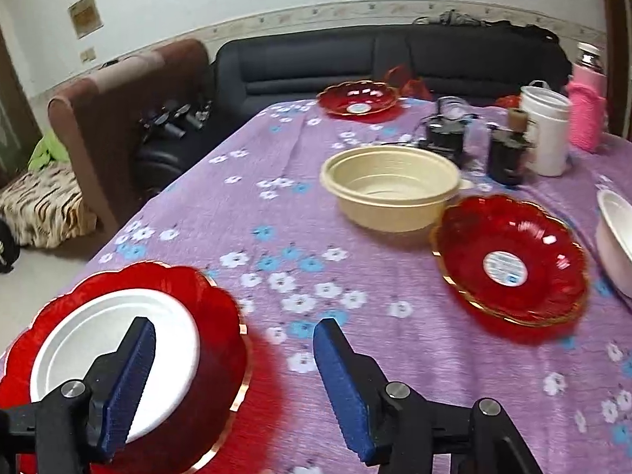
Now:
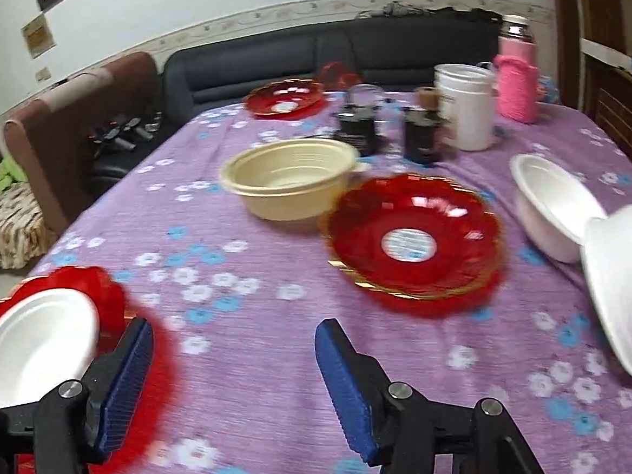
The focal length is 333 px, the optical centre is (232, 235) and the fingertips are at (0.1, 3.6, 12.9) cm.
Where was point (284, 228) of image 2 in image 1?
[386, 239]
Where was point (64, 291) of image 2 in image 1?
[145, 292]
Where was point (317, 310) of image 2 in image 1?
[428, 330]
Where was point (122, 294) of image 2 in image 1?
[230, 302]
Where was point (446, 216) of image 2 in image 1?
[537, 242]
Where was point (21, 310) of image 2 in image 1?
[90, 309]
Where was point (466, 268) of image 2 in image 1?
[557, 297]
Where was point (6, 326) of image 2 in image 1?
[71, 326]
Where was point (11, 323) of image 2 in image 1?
[78, 323]
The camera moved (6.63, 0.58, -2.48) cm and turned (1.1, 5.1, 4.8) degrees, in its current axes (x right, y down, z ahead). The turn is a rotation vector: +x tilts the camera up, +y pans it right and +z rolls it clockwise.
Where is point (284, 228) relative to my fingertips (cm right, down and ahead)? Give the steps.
Match in image 1: (386, 239)
Lens distortion: too large to triangulate
Depth by eye: about 33.4 cm
Right of the camera = (x - centre x) * depth / focal length = (284 - 232) * 33.4 / 333 = 5.2 cm
Down from the camera = (y - centre y) * depth / focal length = (228 - 235) * 33.4 / 333 = -0.7 cm
From the fingertips = (right, down, depth) - fingertips = (5.2, -0.7, 33.4) - (0.1, 3.6, 12.9) = (5.1, -4.3, 20.5) cm
Would the fingertips close on that exact spot? no
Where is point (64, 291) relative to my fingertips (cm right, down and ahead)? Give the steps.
Match in image 1: (145, 292)
Lens distortion: too large to triangulate
Depth by eye: about 26.1 cm
Right of the camera: about -14.7 cm
Down from the camera: about 4.8 cm
From the fingertips = (right, down, depth) - fingertips = (-14.7, 4.8, 26.1) - (0.1, 3.6, 12.9) = (-14.8, 1.2, 13.2) cm
Would the fingertips close on that exact spot? no
